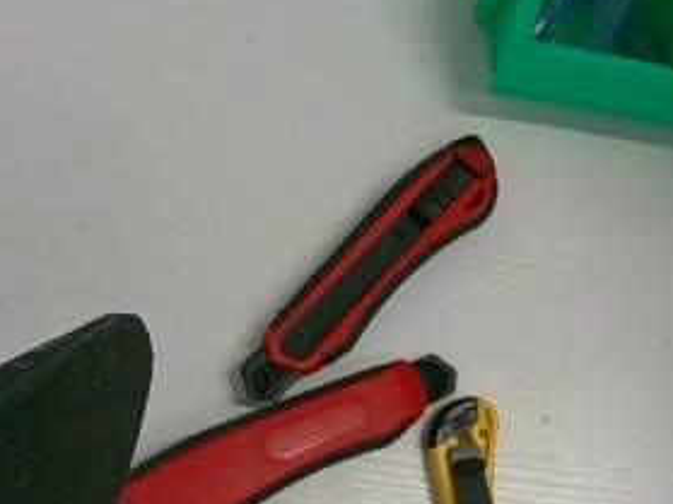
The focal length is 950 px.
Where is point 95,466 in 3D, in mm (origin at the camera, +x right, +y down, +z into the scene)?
(-32, 29, 134)

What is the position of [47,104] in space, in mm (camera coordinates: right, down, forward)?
(-119, -61, 409)

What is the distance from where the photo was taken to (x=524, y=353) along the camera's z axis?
16.68 inches

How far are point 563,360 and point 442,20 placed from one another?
17.9 cm

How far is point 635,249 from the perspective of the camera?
0.45 metres

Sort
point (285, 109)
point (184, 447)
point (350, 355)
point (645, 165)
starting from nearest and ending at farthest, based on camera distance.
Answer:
point (184, 447)
point (350, 355)
point (285, 109)
point (645, 165)

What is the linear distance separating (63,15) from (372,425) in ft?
0.72

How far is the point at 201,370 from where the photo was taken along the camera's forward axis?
0.39m

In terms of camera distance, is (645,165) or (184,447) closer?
(184,447)

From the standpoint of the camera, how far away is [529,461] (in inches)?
16.07

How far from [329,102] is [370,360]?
121 millimetres

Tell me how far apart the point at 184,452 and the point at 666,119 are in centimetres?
27.7

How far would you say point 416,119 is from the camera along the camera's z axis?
0.45 metres

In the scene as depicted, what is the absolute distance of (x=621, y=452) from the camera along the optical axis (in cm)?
41.9

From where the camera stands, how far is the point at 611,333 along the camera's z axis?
43.6cm

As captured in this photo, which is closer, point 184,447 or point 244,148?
point 184,447

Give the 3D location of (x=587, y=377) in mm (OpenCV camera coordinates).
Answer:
(116, 58, 427)

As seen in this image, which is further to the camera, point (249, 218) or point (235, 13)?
point (235, 13)

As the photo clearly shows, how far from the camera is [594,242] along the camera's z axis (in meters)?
0.45

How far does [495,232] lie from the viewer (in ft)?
1.44

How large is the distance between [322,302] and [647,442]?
0.17 meters

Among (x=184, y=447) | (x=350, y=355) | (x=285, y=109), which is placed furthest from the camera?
(x=285, y=109)

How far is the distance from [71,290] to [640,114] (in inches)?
10.83
